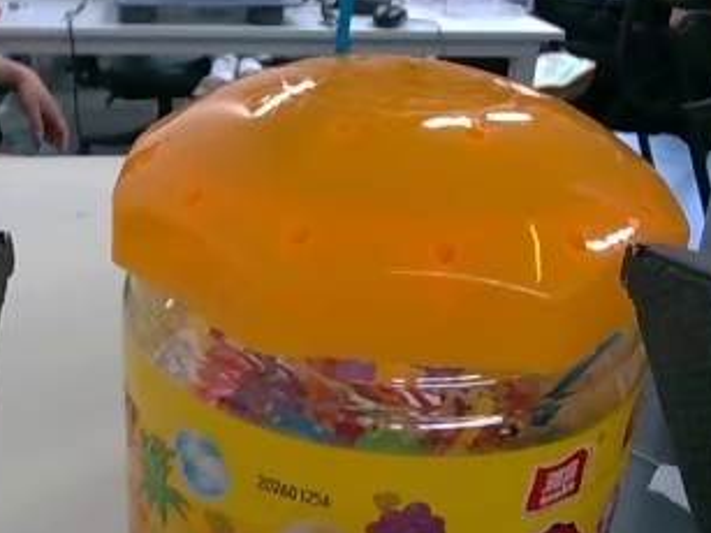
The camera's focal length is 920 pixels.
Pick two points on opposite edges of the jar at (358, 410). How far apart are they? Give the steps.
Physical size ≈ 12.4 cm
Edge pixels: (126, 410), (635, 410)
Apparent size = 635 − 126 = 509 px
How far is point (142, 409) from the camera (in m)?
0.229
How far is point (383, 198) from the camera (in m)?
0.189
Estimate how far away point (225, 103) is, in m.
0.240
